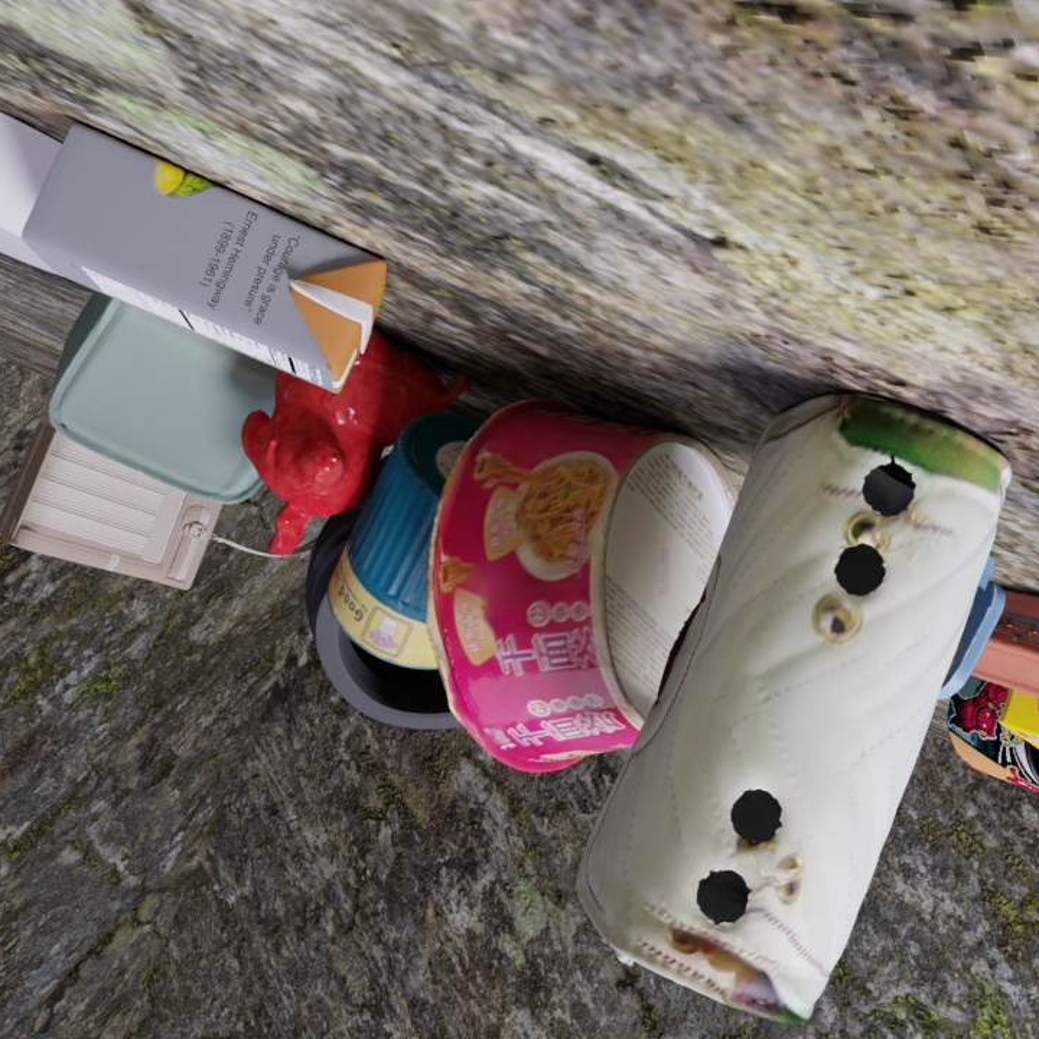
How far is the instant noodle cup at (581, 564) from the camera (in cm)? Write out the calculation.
Endpoints: (621, 424), (498, 762)
Actual span ~ 16.6 cm
Apparent span = sqrt((621 - 498)**2 + (762 - 424)**2) = 360 px
Focal length ~ 1320 px
Distance from the camera = focal length * actual span / apparent span = 1320 * 16.6 / 360 = 60.9 cm
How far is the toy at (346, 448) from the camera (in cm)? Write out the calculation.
Endpoints: (435, 373), (268, 550)
Actual span ~ 12.4 cm
Apparent span = sqrt((435 - 268)**2 + (550 - 373)**2) = 243 px
Distance from the camera = focal length * actual span / apparent span = 1320 * 12.4 / 243 = 67.4 cm
